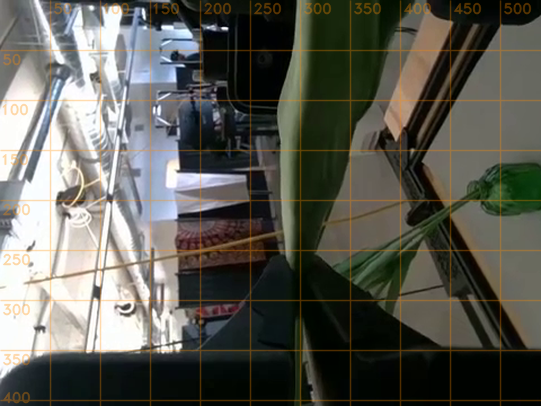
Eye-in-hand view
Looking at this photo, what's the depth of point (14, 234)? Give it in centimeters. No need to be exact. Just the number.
306
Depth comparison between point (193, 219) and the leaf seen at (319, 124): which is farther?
point (193, 219)
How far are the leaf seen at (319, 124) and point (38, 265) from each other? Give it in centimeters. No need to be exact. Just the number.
434
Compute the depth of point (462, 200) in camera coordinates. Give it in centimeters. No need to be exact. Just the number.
46
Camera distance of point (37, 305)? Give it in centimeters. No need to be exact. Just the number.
362
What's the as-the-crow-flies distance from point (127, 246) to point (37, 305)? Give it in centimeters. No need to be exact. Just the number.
156
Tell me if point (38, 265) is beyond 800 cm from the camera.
Nope.
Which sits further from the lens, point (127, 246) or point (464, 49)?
point (127, 246)
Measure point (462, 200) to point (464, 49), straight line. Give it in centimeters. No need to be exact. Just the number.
25
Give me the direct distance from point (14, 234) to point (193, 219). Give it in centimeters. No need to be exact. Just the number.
299
